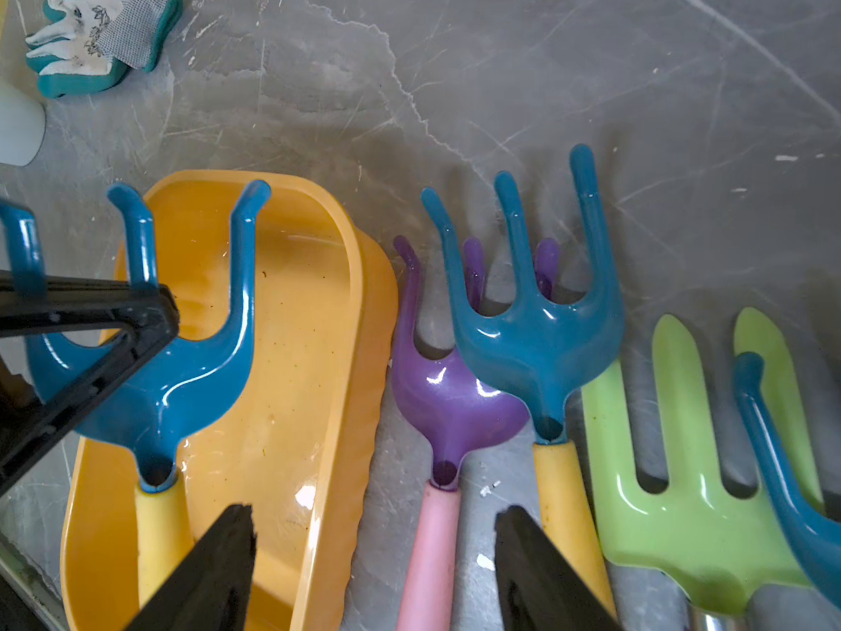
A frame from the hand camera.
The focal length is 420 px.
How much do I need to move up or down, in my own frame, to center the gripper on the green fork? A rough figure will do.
Down 62 millimetres.
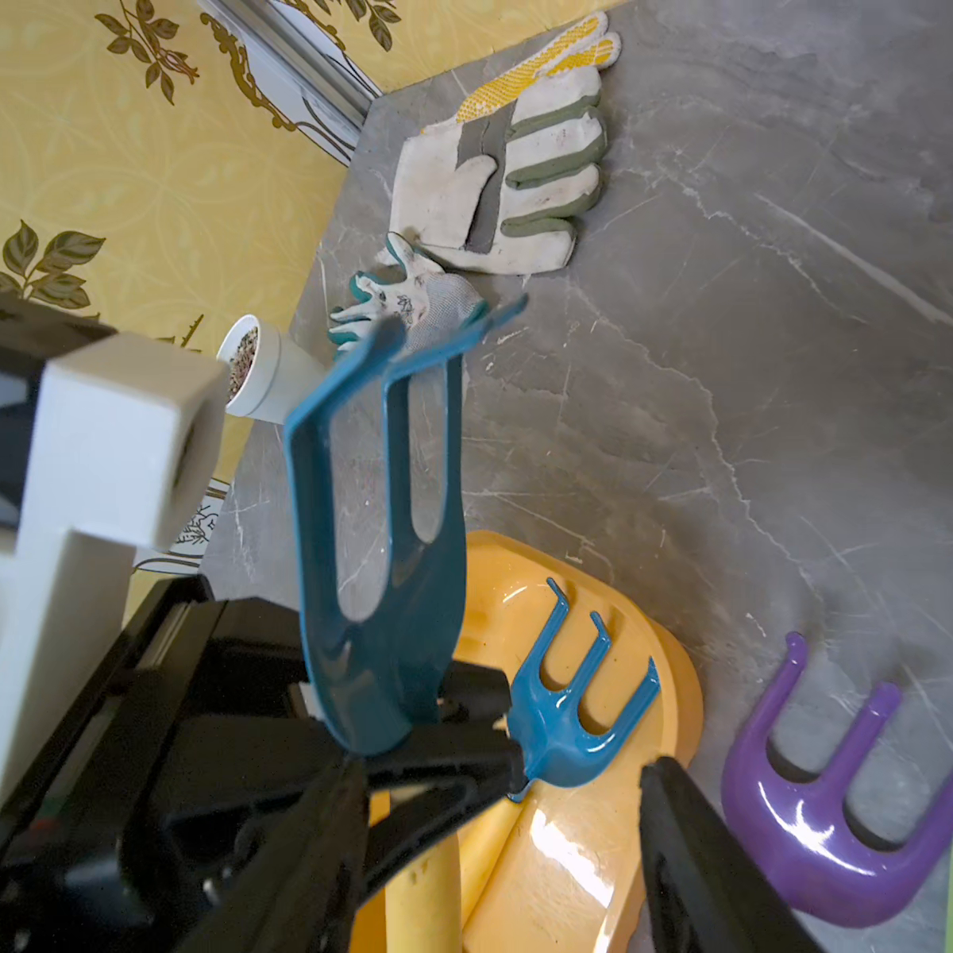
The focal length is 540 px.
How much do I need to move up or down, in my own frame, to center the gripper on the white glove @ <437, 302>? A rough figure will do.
Up 13 millimetres.
